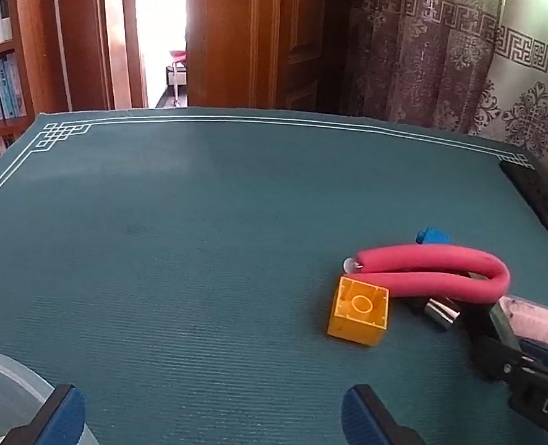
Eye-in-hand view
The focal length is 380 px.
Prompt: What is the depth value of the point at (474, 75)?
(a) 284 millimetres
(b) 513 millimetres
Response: (b)

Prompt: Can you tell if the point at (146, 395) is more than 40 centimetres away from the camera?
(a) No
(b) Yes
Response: (a)

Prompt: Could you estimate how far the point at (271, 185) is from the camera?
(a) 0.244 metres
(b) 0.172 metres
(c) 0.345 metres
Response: (c)

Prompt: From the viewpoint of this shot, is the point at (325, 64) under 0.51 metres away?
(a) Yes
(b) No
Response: (b)

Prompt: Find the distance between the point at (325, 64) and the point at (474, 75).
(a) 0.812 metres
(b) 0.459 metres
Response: (b)

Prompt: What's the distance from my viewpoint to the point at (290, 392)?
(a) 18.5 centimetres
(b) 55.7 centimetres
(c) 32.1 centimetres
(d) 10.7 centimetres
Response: (a)

